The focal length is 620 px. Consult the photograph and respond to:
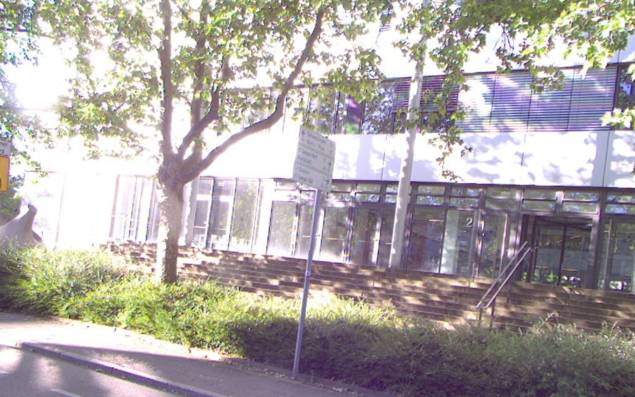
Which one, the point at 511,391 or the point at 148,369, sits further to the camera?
the point at 148,369

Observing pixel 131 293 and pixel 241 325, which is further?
pixel 131 293

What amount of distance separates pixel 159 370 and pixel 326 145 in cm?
398

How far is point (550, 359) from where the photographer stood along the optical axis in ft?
25.3

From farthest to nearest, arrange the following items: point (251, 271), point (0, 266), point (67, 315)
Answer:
1. point (251, 271)
2. point (0, 266)
3. point (67, 315)

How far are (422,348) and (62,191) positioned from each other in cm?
2177

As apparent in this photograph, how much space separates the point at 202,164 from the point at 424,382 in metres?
6.09

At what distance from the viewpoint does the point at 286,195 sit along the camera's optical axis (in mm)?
26626

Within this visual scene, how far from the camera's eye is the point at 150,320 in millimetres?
10907

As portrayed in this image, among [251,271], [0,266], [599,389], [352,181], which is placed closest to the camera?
[599,389]

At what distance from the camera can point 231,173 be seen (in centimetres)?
2701

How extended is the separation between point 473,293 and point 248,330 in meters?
7.94

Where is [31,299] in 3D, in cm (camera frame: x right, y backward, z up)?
(-579, -1217, -195)

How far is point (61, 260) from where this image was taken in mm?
12266

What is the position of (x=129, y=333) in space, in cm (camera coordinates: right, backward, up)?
(-346, -1105, -239)

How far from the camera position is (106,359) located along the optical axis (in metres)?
8.96

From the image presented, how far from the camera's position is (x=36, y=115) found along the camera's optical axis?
18976 mm

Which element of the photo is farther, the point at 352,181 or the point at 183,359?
the point at 352,181

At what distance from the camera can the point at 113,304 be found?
1143 cm

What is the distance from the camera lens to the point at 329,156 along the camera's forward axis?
9.40 meters

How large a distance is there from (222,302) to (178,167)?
2.79m

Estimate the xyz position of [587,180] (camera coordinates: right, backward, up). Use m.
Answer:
(8.40, -19.85, 0.49)

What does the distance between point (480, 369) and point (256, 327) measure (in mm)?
3703
